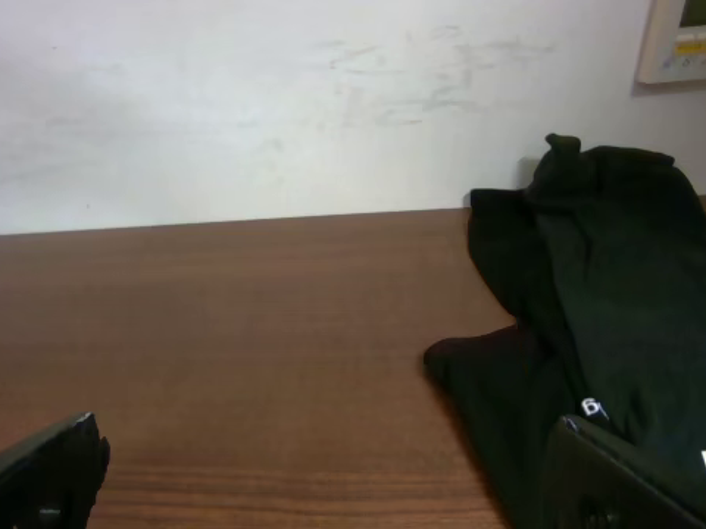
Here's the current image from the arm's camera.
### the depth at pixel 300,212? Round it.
25 inches.

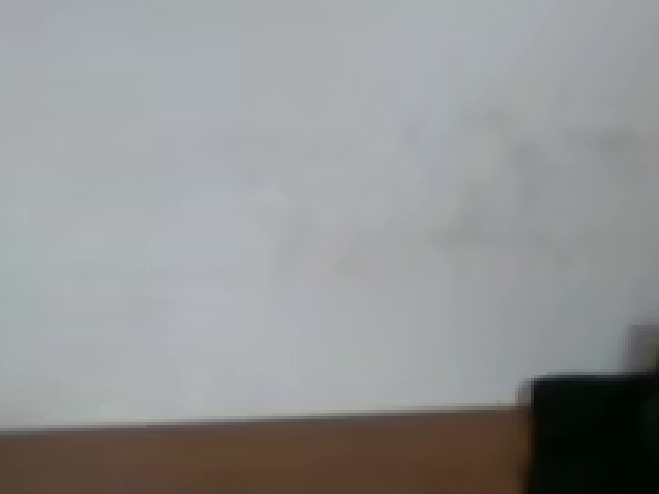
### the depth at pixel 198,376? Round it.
25 inches.

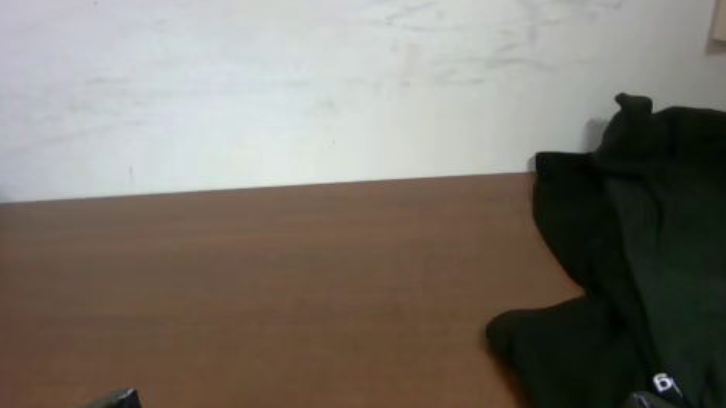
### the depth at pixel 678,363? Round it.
12 inches.

